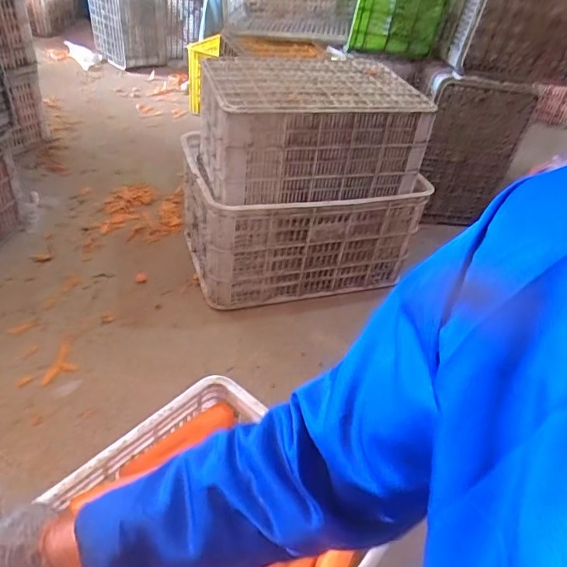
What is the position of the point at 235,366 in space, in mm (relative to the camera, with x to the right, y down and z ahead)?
(-118, 205, 1163)

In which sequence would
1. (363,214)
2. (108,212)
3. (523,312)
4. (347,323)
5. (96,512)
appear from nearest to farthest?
(523,312) → (96,512) → (363,214) → (347,323) → (108,212)

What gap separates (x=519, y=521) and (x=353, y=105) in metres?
0.958

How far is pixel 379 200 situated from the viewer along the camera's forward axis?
117.1 cm

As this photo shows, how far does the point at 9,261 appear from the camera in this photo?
1.339 m

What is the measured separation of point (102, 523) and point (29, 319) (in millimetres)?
959

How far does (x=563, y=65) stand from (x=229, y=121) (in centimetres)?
112.5

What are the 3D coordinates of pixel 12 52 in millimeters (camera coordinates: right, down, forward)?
(-1001, -852, 1733)

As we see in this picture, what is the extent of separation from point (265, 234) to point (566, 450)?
3.180ft

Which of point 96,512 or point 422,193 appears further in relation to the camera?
point 422,193

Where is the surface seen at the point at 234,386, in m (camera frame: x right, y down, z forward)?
(-0.076, 0.161, 0.735)

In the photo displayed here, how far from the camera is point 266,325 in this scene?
1245mm

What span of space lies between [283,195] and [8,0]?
1594mm

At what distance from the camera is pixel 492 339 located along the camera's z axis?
21.0 cm

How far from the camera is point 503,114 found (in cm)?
150.1

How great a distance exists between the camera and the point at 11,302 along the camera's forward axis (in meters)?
1.254

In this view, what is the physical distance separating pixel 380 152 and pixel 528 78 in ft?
2.324

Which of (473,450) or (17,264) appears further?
(17,264)

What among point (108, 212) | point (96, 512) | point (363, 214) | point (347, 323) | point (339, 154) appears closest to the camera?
point (96, 512)

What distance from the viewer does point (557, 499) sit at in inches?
7.49

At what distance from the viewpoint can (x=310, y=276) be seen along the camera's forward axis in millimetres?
1297

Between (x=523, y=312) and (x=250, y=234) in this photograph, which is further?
(x=250, y=234)

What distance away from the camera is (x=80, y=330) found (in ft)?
3.806
